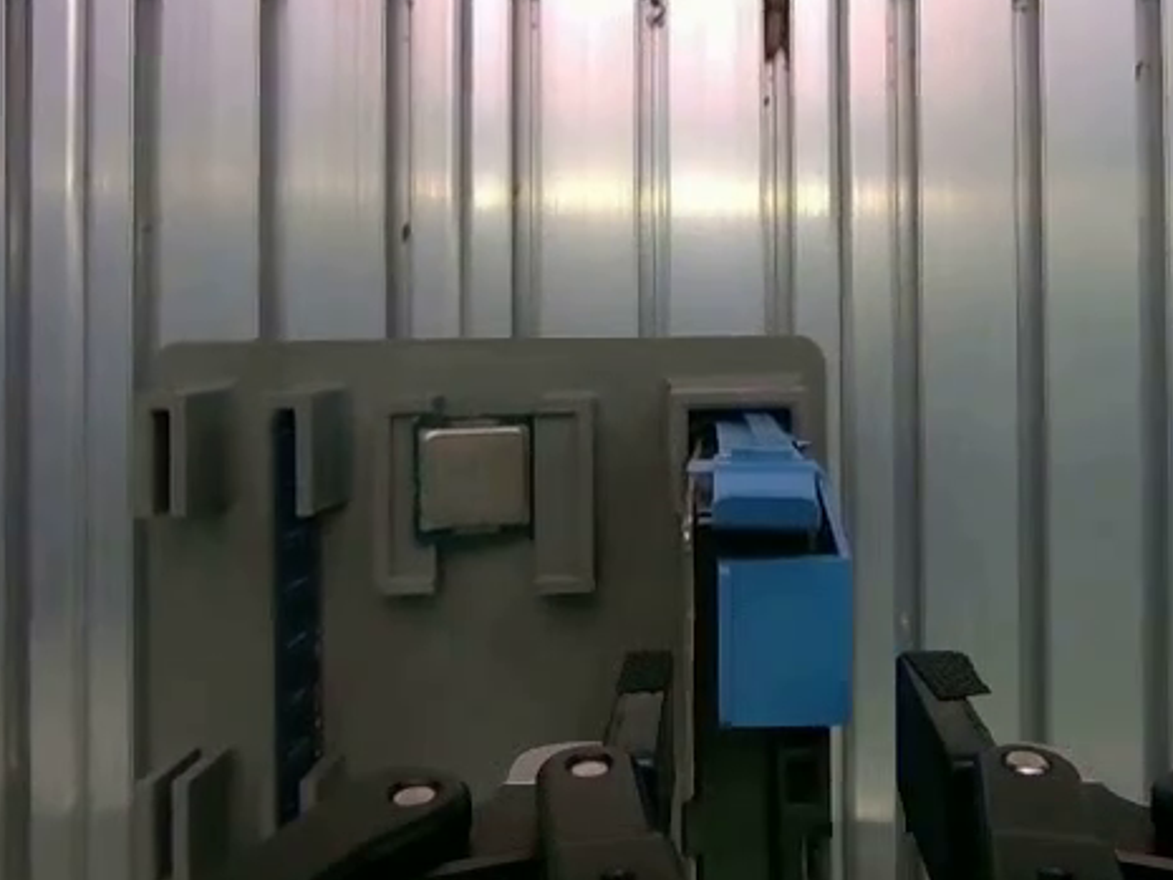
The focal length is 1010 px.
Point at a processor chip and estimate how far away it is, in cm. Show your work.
Pixel: (472, 477)
Endpoints: (417, 477), (528, 477)
Apparent span = 528 - 417 = 111 px
True span ≈ 3.2 cm
Depth = focal length × true span / apparent span = 1010 × 3.2 / 111 = 29.1 cm
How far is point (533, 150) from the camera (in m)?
0.319
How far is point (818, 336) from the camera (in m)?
0.316
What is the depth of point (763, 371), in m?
0.305
